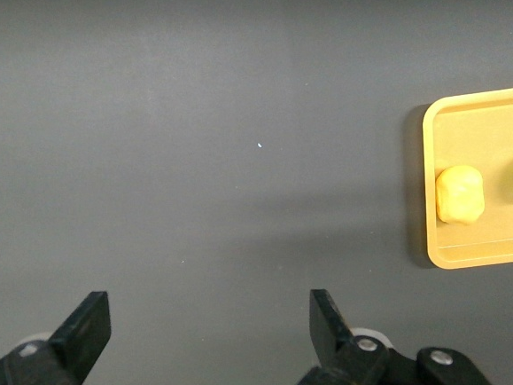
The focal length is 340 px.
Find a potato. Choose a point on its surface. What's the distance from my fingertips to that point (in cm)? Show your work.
Where the fingertips would meet: at (210, 312), depth ≈ 16.4 cm
Potato: at (459, 194), depth ≈ 49.1 cm
Ahead = object depth - fingertip depth = 49.1 - 16.4 = 32.7 cm
Right of the fingertips ≈ 33.8 cm
Down from the fingertips ≈ -4.5 cm
Total distance = sqrt(ahead^2 + right^2 + down^2) = sqrt(32.7^2 + 33.8^2 + (-4.5)^2) = 47.2 cm
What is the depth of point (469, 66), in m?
0.506
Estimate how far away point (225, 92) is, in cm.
51.6
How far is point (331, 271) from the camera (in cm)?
56.1
